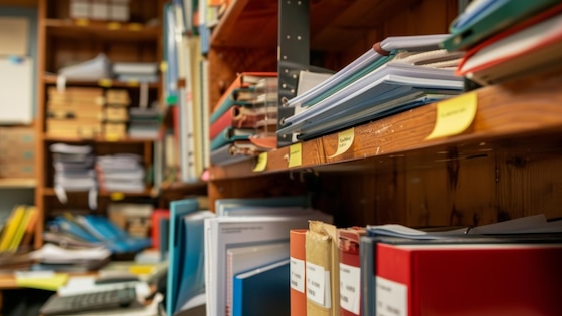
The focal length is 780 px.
Query: distance camera the black keyboard @ [89, 301]
Result: 2.29 meters.
Query: depth check: the stack of papers @ [377, 85] vs the book @ [176, 249], which is farther
Result: The book.
Query: In the actual world, the black keyboard @ [89, 301] is how far from the book @ [176, 249]?
Result: 0.47 meters.
